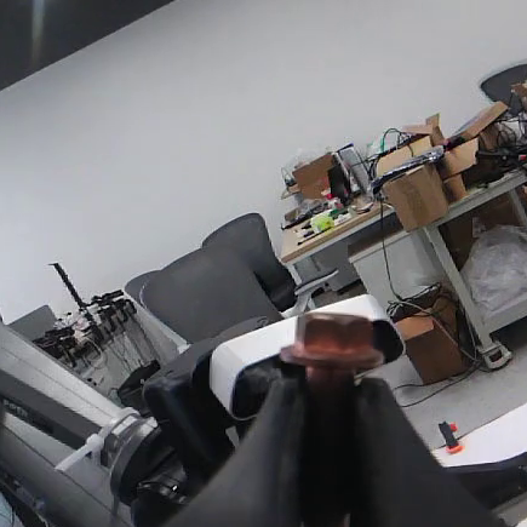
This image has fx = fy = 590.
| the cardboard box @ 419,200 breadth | 20.3cm |
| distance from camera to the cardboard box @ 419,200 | 219.9cm |
